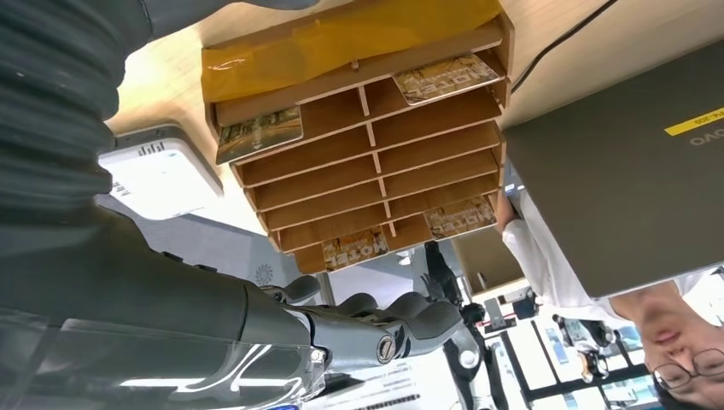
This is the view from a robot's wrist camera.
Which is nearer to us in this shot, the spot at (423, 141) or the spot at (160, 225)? The spot at (423, 141)
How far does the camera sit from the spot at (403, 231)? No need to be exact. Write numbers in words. Fourteen inches
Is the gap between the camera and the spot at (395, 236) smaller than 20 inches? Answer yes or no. Yes
